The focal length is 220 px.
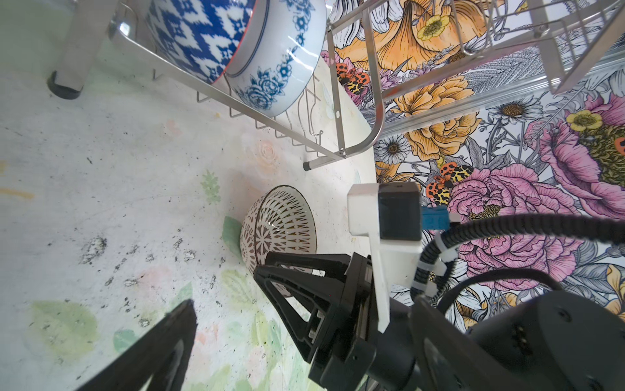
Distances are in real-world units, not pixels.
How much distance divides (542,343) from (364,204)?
0.099m

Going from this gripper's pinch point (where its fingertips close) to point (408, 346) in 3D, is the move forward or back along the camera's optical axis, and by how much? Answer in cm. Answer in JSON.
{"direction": "forward", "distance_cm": 6.0}

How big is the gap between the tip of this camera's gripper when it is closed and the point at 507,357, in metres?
0.109

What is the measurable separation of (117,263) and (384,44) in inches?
25.84

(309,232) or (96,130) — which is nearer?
(96,130)

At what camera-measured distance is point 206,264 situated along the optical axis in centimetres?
22.3

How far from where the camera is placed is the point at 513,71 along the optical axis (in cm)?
64.8

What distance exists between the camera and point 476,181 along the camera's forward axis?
0.704m

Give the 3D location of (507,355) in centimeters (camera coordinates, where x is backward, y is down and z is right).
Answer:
(-11.1, 7.9, 10.2)

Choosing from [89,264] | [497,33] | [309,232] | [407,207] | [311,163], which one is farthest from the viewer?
[497,33]

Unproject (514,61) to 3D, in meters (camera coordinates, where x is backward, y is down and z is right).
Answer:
(-0.613, -0.332, 0.589)

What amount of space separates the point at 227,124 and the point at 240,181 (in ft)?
0.225

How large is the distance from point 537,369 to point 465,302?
718 mm

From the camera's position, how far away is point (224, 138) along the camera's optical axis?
0.267m

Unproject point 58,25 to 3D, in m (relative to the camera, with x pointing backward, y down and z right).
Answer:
(-0.159, -0.111, -0.180)

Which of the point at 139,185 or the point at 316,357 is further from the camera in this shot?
the point at 139,185

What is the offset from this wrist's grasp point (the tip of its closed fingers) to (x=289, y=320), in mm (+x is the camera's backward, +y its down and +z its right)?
(-89, 53, -12)

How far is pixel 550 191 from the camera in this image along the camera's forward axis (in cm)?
60.3

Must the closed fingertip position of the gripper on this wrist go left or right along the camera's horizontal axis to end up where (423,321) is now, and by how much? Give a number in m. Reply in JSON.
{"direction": "right", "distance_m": 0.048}

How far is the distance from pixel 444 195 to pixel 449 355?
31.44 inches

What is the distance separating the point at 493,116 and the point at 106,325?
99.1cm

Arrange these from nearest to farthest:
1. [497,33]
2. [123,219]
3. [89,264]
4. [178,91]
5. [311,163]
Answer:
[89,264], [123,219], [178,91], [311,163], [497,33]

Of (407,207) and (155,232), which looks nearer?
(407,207)

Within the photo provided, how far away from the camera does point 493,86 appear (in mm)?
699

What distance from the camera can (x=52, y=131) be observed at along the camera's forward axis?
0.149 metres

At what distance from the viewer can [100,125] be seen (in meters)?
0.170

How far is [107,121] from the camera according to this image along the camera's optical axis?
0.175 metres
